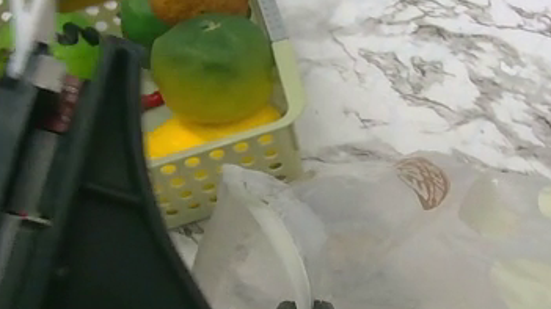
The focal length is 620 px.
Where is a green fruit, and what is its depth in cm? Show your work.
Location: (212, 60)
Edges: (212, 14), (212, 123)
Size in pixels = 123 - 14 = 109 px
Actual size ≈ 6.2 cm
Depth = focal length * actual size / size in pixels = 620 * 6.2 / 109 = 35.3 cm
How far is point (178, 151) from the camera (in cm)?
37.9
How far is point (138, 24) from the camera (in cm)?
42.2
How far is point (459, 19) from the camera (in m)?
0.48
